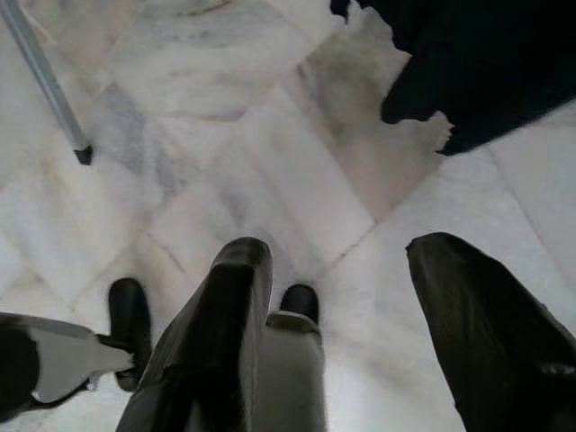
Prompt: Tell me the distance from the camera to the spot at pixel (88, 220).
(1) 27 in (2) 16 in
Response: 1

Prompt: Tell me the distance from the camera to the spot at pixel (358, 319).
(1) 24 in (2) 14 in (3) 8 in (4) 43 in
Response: 1

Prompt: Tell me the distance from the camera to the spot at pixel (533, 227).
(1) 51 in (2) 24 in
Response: 2

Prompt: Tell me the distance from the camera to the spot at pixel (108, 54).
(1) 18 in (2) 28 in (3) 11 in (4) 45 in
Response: 2

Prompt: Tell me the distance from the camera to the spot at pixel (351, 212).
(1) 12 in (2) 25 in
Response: 2

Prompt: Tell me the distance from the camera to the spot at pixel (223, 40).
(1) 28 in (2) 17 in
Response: 1

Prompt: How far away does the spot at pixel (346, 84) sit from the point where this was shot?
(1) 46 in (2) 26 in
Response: 2

